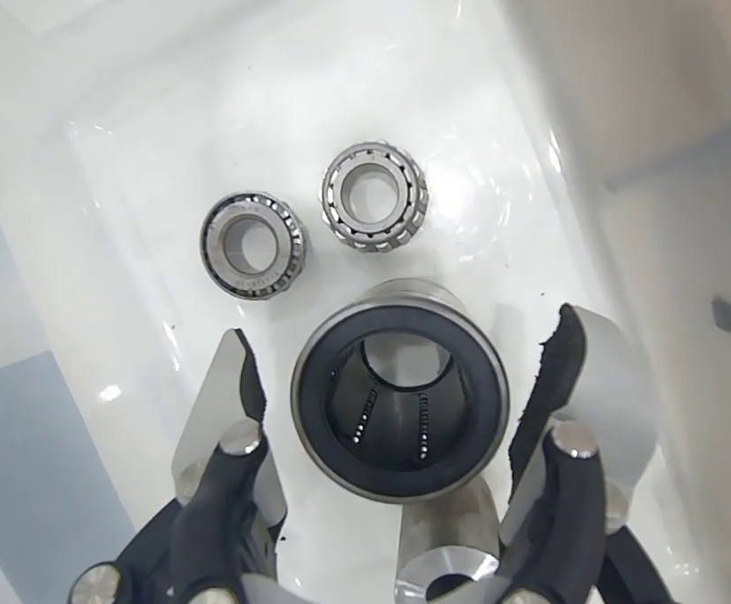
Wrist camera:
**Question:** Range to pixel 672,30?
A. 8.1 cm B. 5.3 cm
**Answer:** A.

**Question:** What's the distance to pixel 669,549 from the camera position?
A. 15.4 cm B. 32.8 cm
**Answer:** A.

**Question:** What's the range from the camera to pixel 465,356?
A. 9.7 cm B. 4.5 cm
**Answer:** A.

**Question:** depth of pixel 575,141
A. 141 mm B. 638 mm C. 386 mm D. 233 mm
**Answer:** A.

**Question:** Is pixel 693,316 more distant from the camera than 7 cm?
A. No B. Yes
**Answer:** B.

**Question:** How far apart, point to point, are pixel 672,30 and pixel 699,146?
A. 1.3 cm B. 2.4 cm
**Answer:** B.

